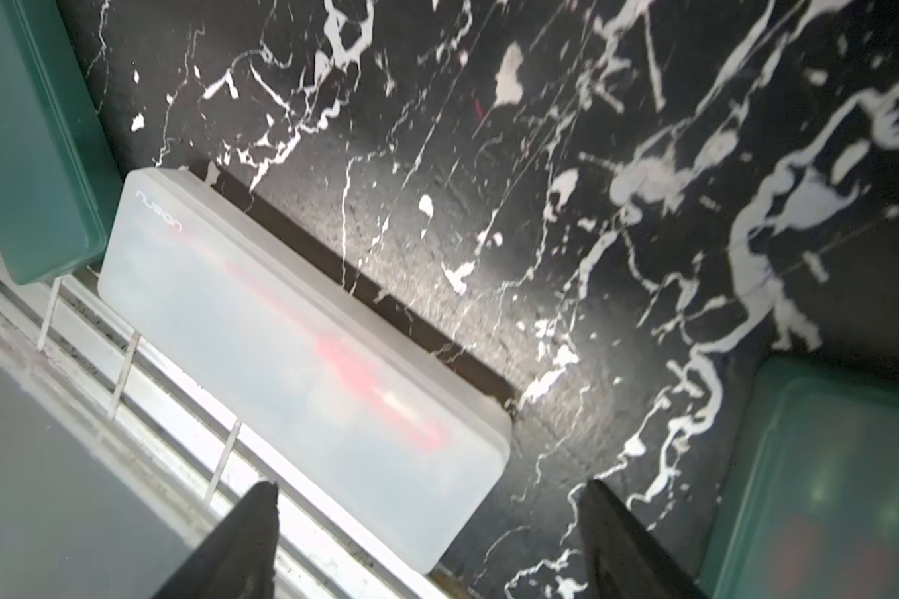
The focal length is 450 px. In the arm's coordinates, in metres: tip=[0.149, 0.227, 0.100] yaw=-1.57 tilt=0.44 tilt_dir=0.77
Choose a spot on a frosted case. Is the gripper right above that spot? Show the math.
Frosted case: pixel (389, 431)
Where the gripper would land: (503, 350)
Gap right in the picture ~ -0.039 m
Gap up in the picture ~ -0.027 m
Picture right, in the arm's axes = (cos(yaw), sin(yaw)) = (cos(-1.57), sin(-1.57)) = (0.001, -1.000)
Picture up, in the arm's axes = (-sin(yaw), cos(yaw)) = (1.000, 0.001)
Move = gap right * picture right + gap up * picture up = -0.039 * (0.001, -1.000) + (-0.027) * (1.000, 0.001) = (-0.027, 0.039) m
Target = tip + move = (0.149, 0.227) + (-0.027, 0.039) = (0.122, 0.266) m
Distance to move = sqrt((-0.027)**2 + 0.039**2) = 0.047 m
Lined up (within 0.02 m)? 0.047 >= 0.02, so no
